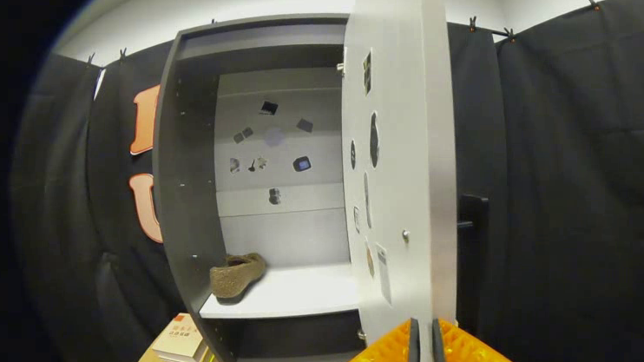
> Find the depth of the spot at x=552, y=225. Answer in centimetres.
About 70.9 cm
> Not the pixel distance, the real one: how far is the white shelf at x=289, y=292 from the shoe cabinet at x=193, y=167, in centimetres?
About 38.8 cm
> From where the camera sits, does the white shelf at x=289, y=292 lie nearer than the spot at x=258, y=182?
Yes
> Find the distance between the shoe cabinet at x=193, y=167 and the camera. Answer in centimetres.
About 62.6 cm
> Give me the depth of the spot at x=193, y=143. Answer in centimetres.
About 62.5 cm
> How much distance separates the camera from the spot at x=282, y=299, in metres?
About 0.547 m
